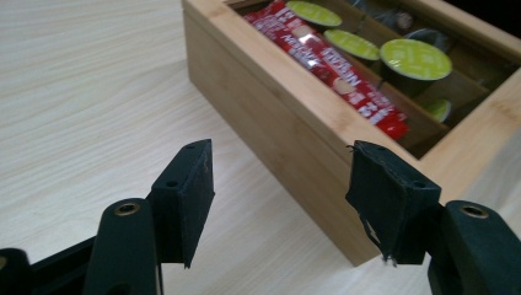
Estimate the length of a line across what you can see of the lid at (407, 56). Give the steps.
Actual size ≈ 5.4 cm
Edge pixels: (380, 47), (450, 71)
Size in the image = √((450 − 380)² + (71 − 47)²) = 74 px
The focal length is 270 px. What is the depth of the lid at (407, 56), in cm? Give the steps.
Distance = focal length × actual size ÷ size in the image = 270 × 5.4 ÷ 74 = 19.7 cm
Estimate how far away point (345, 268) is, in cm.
18.6
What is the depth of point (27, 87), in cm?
24.6
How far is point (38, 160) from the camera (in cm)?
20.5
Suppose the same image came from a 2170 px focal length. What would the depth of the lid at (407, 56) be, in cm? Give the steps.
Distance = focal length × actual size ÷ size in the image = 2170 × 5.4 ÷ 74 = 158.4 cm
